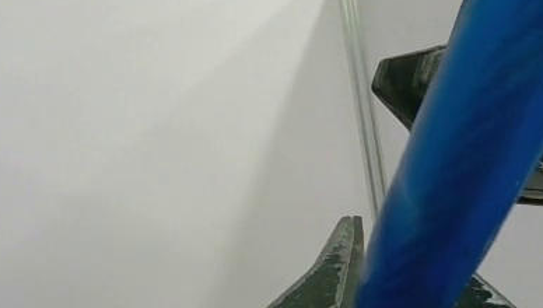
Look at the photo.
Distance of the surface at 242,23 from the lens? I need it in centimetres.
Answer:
104.0 centimetres.
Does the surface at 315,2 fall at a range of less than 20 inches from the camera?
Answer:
No.
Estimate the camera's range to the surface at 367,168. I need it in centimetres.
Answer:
117.4 centimetres.
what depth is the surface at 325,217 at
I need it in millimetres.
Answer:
1087 millimetres.
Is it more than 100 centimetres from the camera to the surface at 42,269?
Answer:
No.
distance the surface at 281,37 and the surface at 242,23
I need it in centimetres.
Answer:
8.3 centimetres.
